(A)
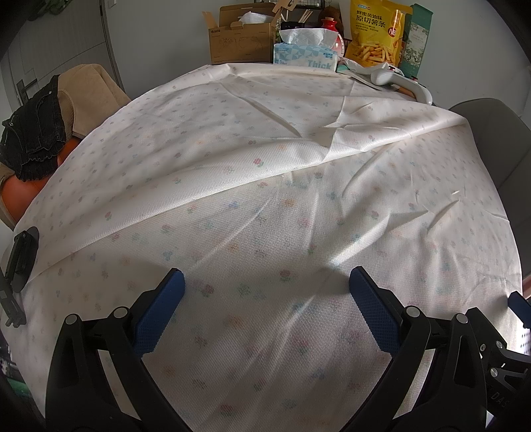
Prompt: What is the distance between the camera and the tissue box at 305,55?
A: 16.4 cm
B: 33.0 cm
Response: B

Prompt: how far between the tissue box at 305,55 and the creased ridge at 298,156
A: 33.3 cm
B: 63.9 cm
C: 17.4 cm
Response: A

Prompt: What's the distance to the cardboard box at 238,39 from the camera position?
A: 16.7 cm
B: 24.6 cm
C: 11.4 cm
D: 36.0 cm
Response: D

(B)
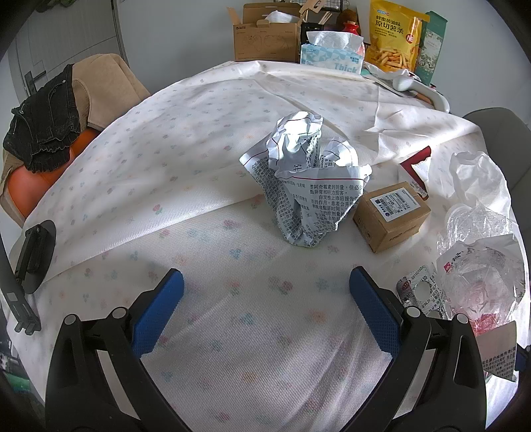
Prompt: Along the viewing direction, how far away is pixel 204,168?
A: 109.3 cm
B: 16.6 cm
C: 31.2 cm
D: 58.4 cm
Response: B

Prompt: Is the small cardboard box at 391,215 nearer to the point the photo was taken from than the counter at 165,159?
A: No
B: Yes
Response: B

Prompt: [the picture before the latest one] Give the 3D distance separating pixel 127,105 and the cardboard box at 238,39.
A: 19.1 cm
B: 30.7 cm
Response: B

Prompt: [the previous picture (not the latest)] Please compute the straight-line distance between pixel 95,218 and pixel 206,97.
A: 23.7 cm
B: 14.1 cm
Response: A

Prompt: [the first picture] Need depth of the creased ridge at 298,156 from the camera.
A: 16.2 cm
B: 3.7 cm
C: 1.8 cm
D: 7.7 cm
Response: A

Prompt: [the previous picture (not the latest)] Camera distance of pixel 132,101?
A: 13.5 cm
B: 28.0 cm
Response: B

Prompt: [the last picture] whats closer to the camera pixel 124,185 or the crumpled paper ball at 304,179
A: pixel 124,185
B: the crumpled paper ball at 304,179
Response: B

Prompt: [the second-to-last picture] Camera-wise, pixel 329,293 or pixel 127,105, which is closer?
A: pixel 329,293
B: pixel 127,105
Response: A

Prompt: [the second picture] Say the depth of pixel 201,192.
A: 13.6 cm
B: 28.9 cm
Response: A

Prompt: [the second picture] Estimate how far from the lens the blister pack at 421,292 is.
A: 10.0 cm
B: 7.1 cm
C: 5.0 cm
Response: A

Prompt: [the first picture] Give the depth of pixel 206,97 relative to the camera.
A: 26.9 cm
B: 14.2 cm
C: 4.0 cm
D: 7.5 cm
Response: A

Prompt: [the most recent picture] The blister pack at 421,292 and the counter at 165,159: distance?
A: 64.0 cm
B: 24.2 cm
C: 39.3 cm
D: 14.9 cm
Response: B

